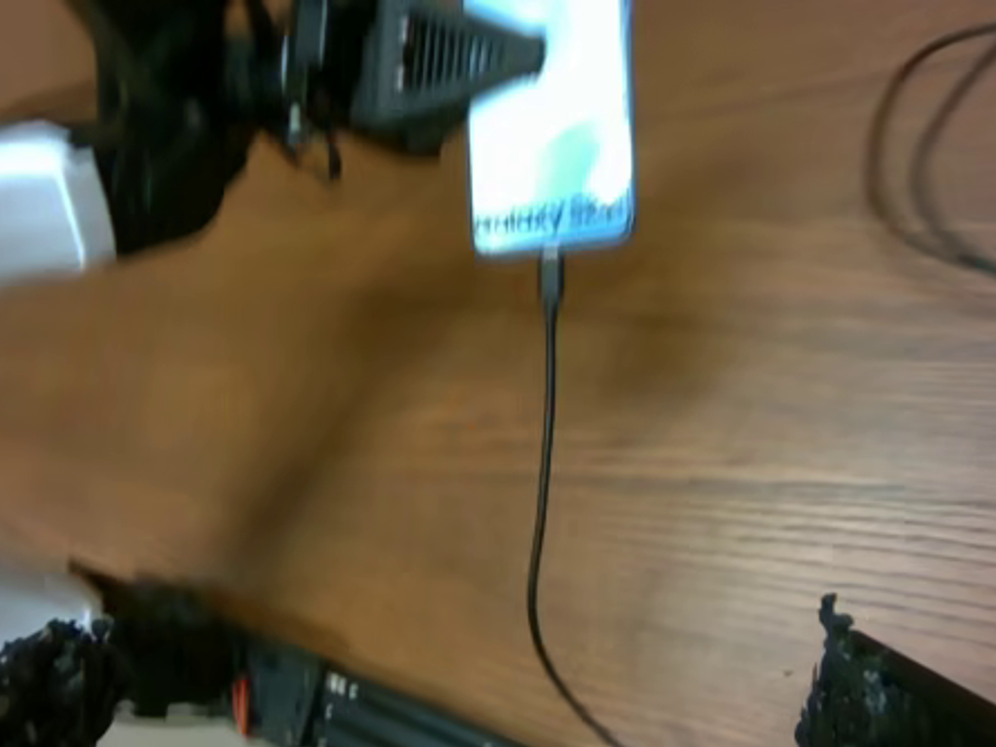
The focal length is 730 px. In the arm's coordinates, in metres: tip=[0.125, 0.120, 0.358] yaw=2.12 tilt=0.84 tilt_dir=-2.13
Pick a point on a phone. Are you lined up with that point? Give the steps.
Phone: pixel (551, 124)
Where the gripper would land if lowered vertically: (757, 635)
Error right in the image ≈ -0.043 m
Error up in the image ≈ 0.214 m
Image right, in the arm's axes = (cos(yaw), sin(yaw)) = (cos(2.12), sin(2.12)) = (-0.522, 0.853)
Image up, in the arm's axes = (-sin(yaw), cos(yaw)) = (-0.853, -0.522)
Move = error right × image right + error up × image up = -0.043 × (-0.522, 0.853) + 0.214 × (-0.853, -0.522) = (-0.160, -0.148) m
New position = tip + move = (0.125, 0.120) + (-0.160, -0.148) = (-0.035, -0.028) m
Length of the move = √((-0.160)² + (-0.148)²) = 0.218 m
Lined up (within 0.02 m)? 0.218 ≥ 0.02, so no
